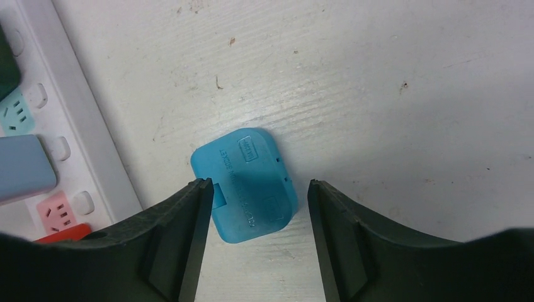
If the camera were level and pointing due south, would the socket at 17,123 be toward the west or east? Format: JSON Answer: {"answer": "east"}
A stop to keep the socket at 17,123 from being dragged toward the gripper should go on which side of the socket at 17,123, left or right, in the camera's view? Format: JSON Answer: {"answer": "right"}
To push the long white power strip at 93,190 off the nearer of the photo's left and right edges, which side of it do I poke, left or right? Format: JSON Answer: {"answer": "right"}
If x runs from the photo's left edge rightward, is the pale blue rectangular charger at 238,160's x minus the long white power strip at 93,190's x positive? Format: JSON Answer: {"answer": "yes"}
